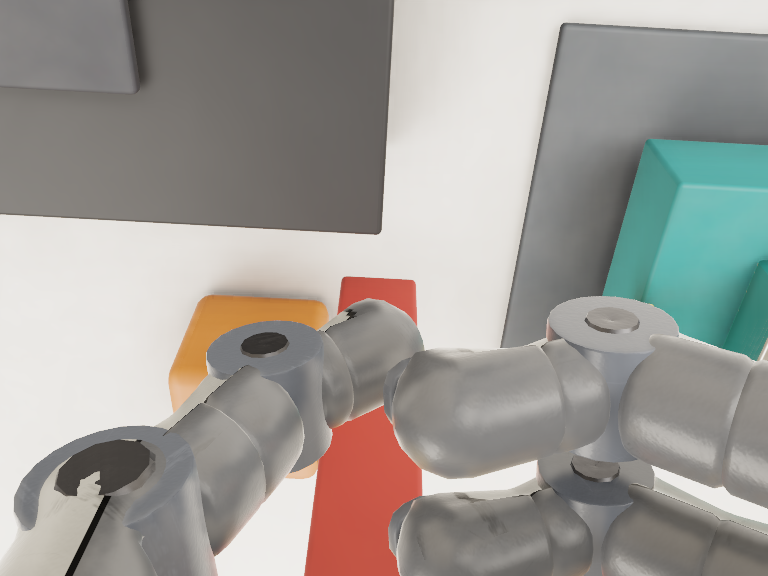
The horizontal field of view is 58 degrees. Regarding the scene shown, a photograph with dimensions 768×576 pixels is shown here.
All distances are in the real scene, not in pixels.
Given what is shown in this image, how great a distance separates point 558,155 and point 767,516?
315mm

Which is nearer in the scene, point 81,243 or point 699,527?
point 699,527

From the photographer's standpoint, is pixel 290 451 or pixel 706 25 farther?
pixel 706 25

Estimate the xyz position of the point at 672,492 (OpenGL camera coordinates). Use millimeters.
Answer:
(40, -28, -95)

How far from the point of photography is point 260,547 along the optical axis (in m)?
0.50

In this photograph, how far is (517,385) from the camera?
3.18 inches

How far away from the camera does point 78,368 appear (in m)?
0.40

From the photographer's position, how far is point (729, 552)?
8.4 centimetres

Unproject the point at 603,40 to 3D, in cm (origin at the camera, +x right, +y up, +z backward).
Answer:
(9.1, 10.3, -28.9)

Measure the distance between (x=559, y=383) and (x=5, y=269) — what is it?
1.177 feet

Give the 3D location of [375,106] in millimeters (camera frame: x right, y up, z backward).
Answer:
(-3, 59, -227)

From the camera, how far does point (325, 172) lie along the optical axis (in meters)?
0.24

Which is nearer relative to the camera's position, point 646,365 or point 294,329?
point 646,365

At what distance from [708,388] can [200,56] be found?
190mm

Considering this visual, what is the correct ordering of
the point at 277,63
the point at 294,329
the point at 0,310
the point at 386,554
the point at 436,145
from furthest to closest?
the point at 0,310 → the point at 436,145 → the point at 277,63 → the point at 386,554 → the point at 294,329

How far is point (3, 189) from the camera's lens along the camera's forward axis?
247 mm

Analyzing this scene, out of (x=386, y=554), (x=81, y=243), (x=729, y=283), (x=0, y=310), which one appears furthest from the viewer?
(x=0, y=310)

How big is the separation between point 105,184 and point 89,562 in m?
0.20

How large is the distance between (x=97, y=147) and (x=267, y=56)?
6.9 centimetres

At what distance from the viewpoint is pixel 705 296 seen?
0.944ft

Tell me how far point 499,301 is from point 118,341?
213mm

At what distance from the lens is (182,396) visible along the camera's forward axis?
0.32 metres

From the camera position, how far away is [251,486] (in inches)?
3.61
